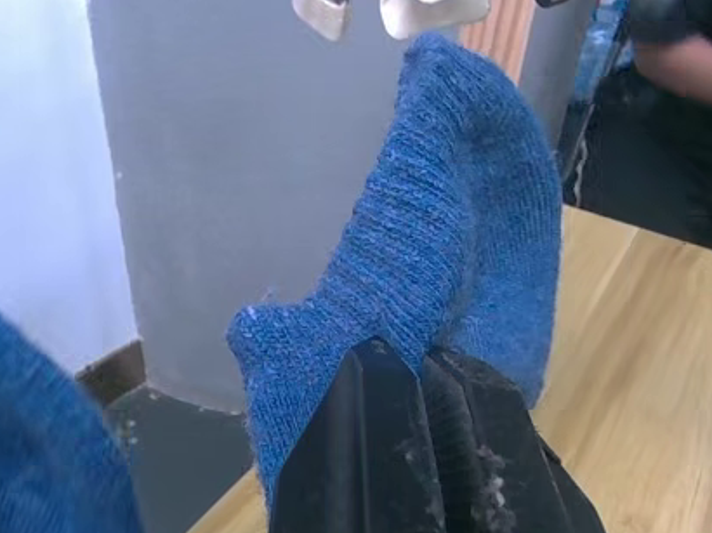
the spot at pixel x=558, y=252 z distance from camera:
0.132 m
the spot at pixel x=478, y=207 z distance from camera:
0.121 m
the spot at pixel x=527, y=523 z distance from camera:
0.063 m
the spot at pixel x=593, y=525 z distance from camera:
0.069 m
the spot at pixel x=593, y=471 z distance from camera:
0.348 m
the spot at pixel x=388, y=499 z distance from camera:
0.063 m
